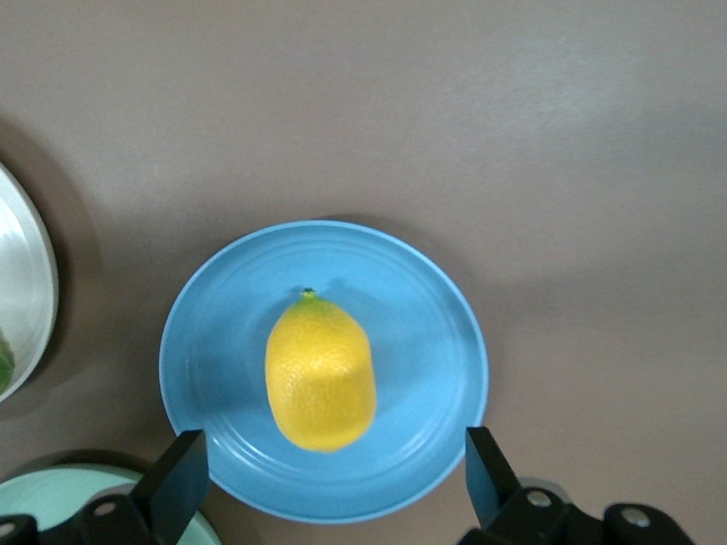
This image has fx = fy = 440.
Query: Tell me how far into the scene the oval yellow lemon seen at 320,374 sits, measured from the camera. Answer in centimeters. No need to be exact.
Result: approximately 22 centimeters
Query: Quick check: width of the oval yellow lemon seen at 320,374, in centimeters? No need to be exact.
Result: approximately 6 centimeters
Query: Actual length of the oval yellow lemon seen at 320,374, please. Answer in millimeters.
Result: approximately 88 millimeters
